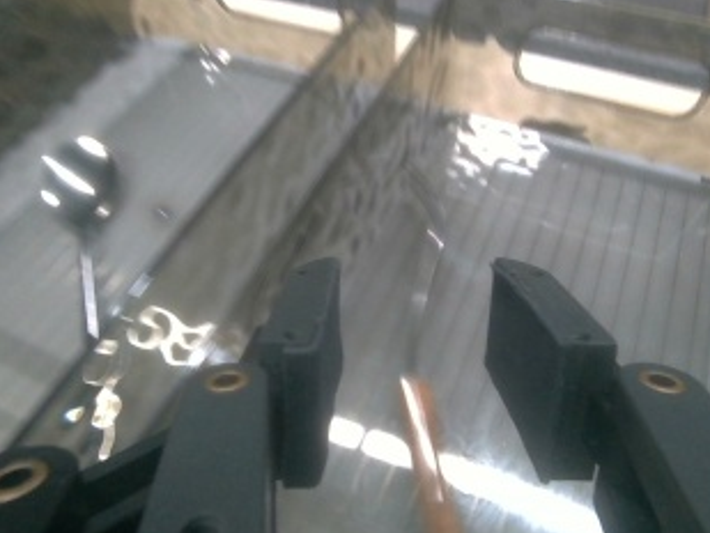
Query: The surface at column 348, row 233 is how far from the camera? [centimetres] Answer in a sentence.
Result: The distance between the lens and the surface at column 348, row 233 is 19.9 centimeters.
Query: The surface at column 444, row 35 is how far from the camera? [centimetres] Answer in a sentence.
Result: The distance between the lens and the surface at column 444, row 35 is 23.1 centimeters.
Query: The surface at column 357, row 70 is how far from the camera? [centimetres] Answer in a sentence.
Result: The distance between the lens and the surface at column 357, row 70 is 22.6 centimeters.
Query: The surface at column 564, row 47 is how far from the camera? [centimetres] Answer in a sentence.
Result: The distance between the lens and the surface at column 564, row 47 is 22.5 centimeters.
Query: The surface at column 49, row 265 is how far from the camera? [centimetres] Answer in a sentence.
Result: The distance between the lens and the surface at column 49, row 265 is 24.3 centimeters.
